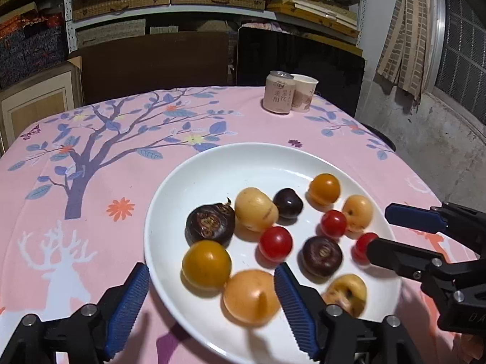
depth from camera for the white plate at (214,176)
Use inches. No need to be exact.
About 10 in.
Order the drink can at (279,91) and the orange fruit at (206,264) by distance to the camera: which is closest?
The orange fruit is closer.
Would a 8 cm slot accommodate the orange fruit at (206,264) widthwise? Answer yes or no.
Yes
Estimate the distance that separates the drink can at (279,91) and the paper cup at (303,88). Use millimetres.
70 mm or so.
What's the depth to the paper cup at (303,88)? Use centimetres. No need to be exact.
Around 41 cm.
